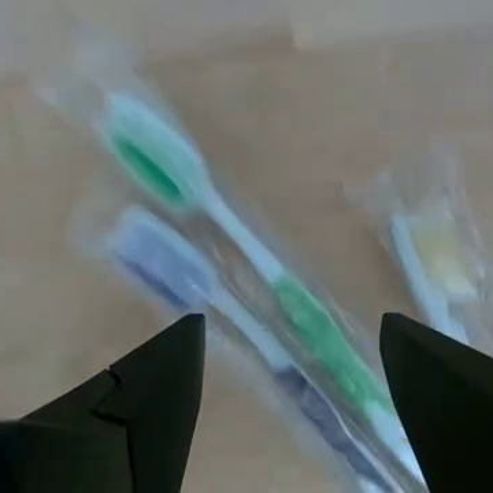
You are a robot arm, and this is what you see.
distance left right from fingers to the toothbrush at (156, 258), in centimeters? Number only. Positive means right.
-4
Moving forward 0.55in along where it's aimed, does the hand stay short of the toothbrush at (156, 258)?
Yes
